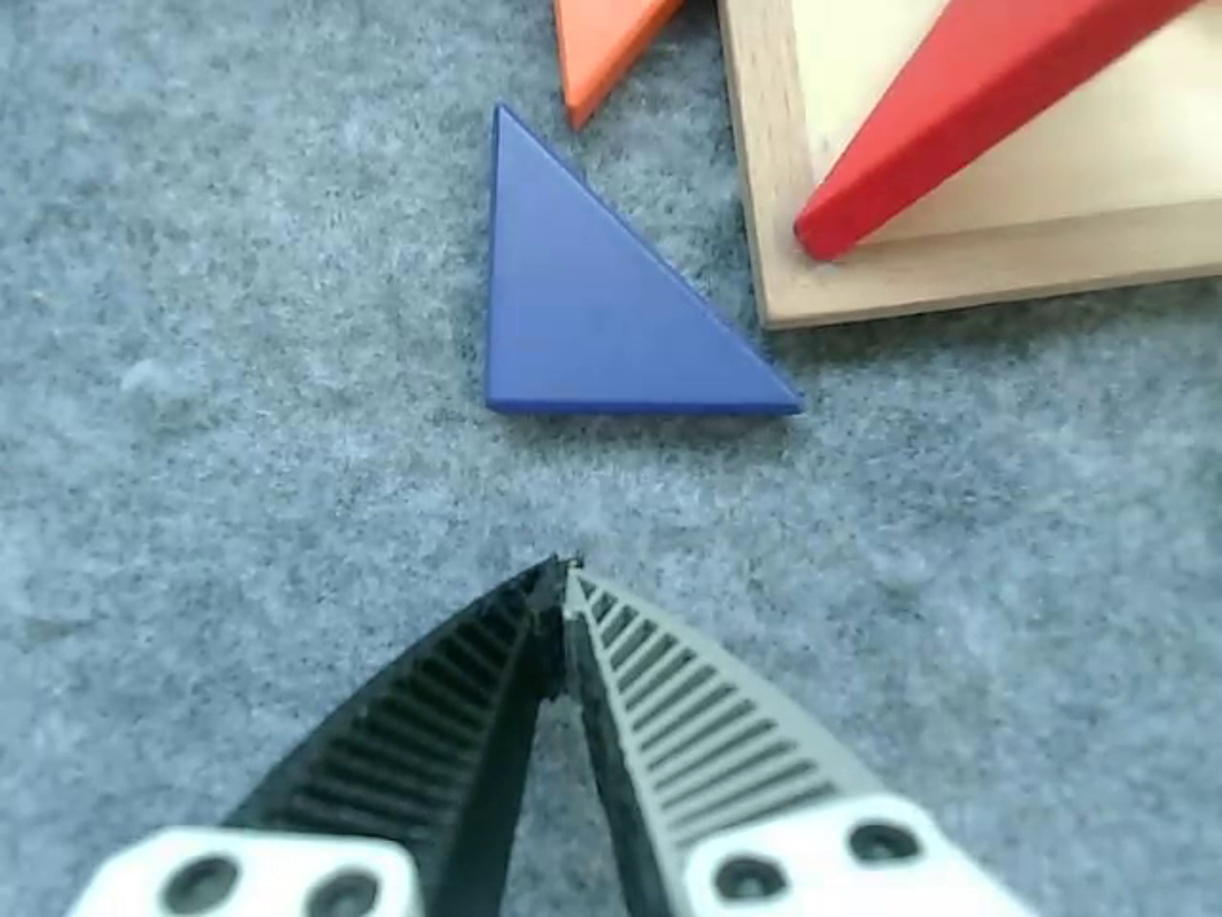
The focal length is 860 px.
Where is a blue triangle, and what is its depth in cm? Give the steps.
Location: (596, 325)
Edges: (501, 409), (653, 253)
Span in the image = √((653 − 501)² + (409 − 253)²) = 218 px
Real span ≈ 3.2 cm
Depth = focal length × real span ÷ span in the image = 860 × 3.2 ÷ 218 = 12.6 cm
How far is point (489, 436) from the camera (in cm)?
13.6
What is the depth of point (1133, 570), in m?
0.13
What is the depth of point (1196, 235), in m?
0.12
